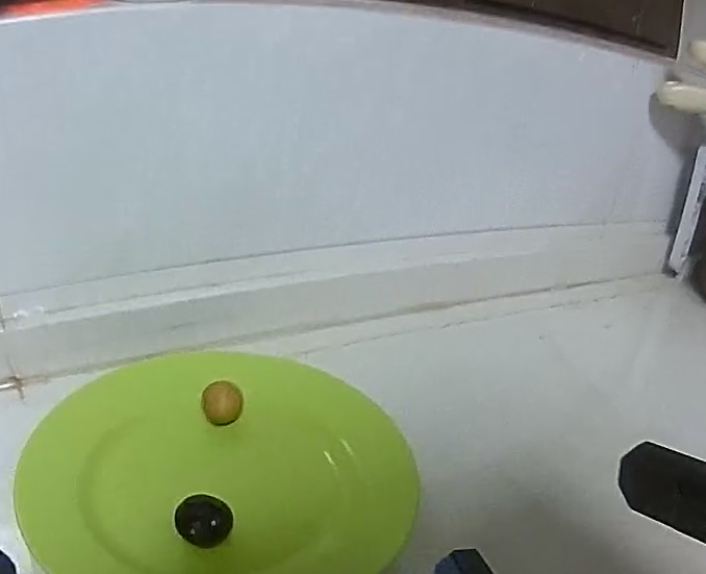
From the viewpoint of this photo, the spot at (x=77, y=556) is 26.2 cm away.
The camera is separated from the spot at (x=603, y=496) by 37.2 cm.
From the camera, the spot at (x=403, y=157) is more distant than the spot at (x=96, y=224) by 10.0 cm.
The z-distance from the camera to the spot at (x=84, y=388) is 37.1 cm.
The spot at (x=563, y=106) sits 56.1 cm from the camera.
